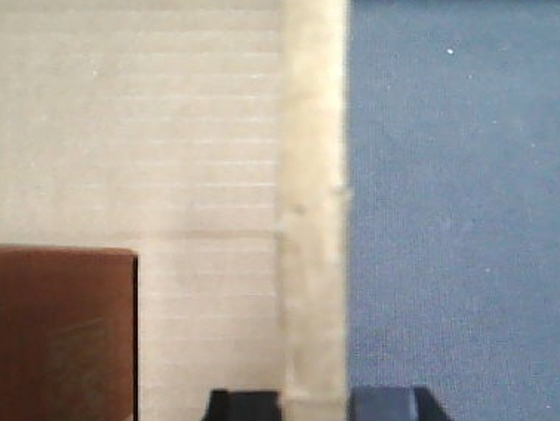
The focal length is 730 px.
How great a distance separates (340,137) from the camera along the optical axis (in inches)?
3.13

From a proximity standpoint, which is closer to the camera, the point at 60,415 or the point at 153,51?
the point at 60,415

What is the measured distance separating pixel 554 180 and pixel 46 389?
52.6cm

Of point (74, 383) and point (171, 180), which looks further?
point (171, 180)

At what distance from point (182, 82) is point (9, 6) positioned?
2.68 inches

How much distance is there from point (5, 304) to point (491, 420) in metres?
0.414

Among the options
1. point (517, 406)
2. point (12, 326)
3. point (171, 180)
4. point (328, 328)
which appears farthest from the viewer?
point (517, 406)

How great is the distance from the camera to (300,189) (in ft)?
0.261

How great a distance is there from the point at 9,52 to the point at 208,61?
72 millimetres

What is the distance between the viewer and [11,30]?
0.279 metres

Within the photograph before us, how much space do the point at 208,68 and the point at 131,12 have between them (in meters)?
0.034

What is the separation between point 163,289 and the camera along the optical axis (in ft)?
0.857

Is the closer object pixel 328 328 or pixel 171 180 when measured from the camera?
pixel 328 328

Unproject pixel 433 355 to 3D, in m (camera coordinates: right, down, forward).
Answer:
(0.107, 0.101, 0.508)

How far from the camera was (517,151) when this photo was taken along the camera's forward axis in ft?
2.015

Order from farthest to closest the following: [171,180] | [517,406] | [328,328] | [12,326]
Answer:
[517,406] → [171,180] → [12,326] → [328,328]

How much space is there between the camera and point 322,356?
79mm

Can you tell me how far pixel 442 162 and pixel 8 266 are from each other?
49.9 centimetres

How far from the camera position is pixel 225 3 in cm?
27.4

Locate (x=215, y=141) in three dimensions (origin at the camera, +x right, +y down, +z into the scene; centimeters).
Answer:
(-2.3, -2.5, 27.1)

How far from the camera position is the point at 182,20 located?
10.78 inches

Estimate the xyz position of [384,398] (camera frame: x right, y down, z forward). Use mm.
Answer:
(14, 26, 99)

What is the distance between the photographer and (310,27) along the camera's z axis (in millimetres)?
81
